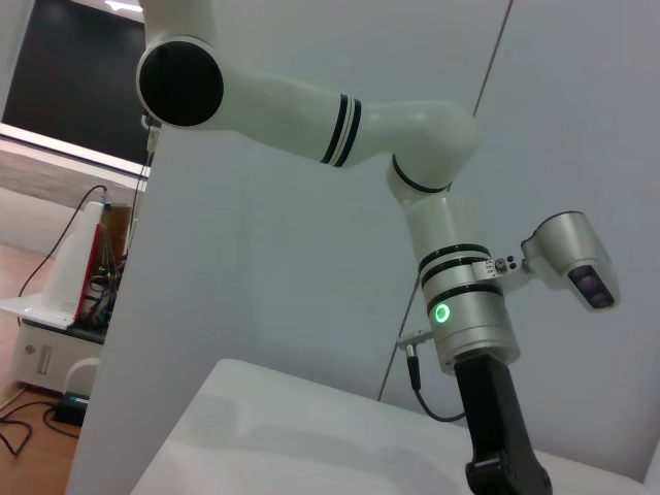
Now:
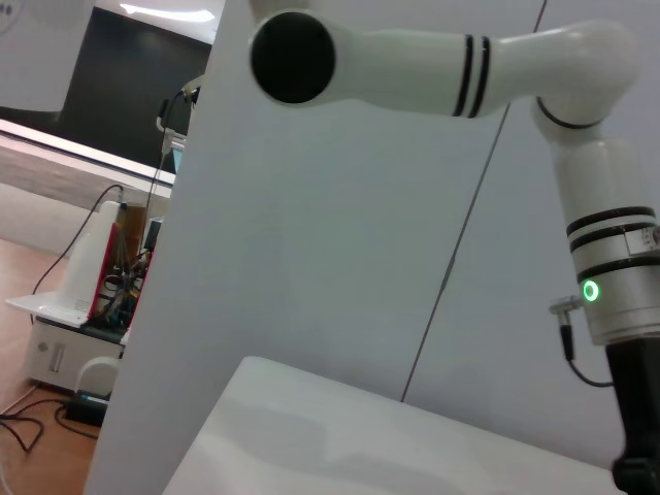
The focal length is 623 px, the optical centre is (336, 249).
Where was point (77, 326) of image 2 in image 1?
[64, 328]
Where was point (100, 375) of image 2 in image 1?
[87, 377]
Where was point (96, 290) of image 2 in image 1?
[82, 291]
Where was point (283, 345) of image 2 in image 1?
[259, 347]
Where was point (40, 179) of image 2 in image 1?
[28, 179]
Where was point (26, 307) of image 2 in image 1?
[12, 310]
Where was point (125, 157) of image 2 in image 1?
[113, 155]
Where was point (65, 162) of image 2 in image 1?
[52, 161]
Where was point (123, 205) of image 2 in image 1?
[107, 206]
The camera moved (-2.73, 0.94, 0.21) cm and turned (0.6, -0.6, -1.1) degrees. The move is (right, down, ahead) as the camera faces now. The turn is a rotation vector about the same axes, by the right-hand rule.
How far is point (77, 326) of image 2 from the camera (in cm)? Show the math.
Same point in image 1: (64, 328)
Lens distortion: small
Without the rotation = (64, 328) rotated by (-0.6, 0.6, 1.1) degrees = (70, 329)
Parallax in x = 70 - 77 = -7 px, too small to triangulate
Estimated depth ≈ 201.9 cm
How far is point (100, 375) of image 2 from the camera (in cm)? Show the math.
Same point in image 1: (87, 377)
Lens distortion: small
Without the rotation = (87, 377) rotated by (-0.6, 0.6, 1.1) degrees = (92, 379)
Parallax in x = 92 - 100 = -8 px, too small to triangulate
Estimated depth ≈ 202.4 cm
